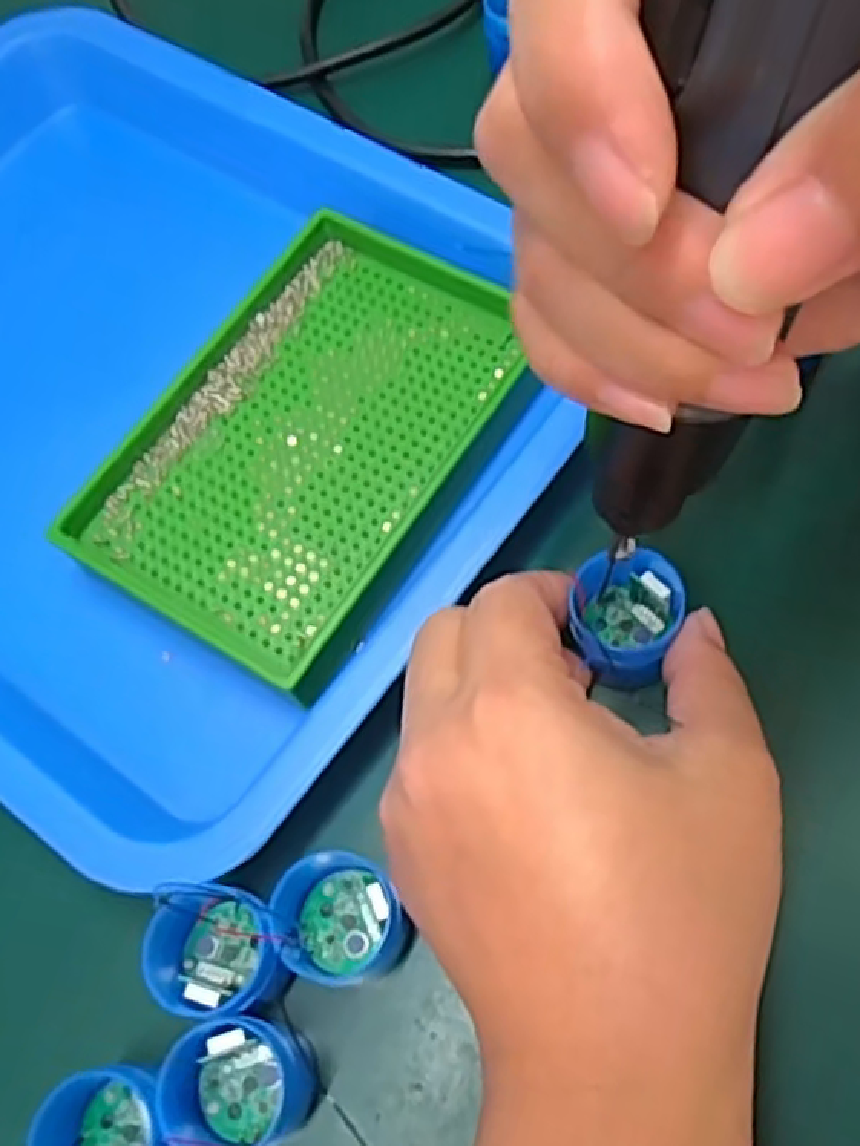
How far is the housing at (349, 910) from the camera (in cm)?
23.5
